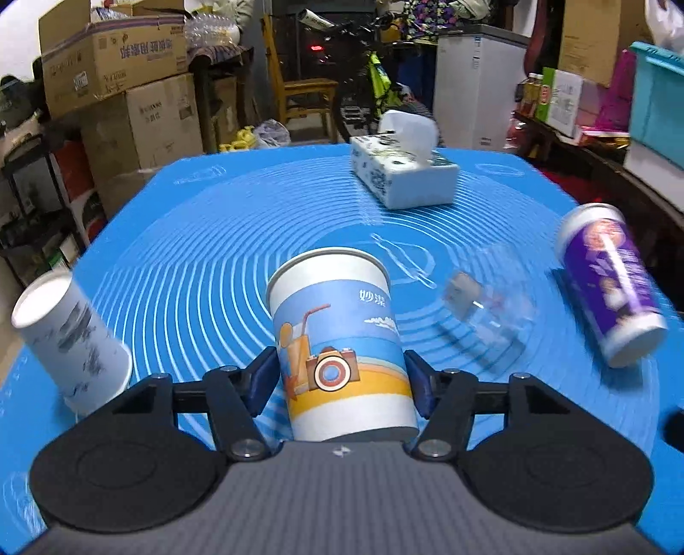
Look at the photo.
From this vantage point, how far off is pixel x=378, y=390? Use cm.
Roughly 10.8 centimetres
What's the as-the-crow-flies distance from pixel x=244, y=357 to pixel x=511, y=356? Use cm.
Roughly 18.0 centimetres
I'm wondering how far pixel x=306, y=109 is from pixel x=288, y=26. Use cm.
Roughly 119.4 centimetres
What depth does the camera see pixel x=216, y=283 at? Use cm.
Roughly 25.2 centimetres
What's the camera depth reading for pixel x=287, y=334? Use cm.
Roughly 13.3 centimetres
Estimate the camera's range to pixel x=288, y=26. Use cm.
Roughly 215.5 centimetres
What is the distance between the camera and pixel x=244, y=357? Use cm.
Roughly 19.7 centimetres
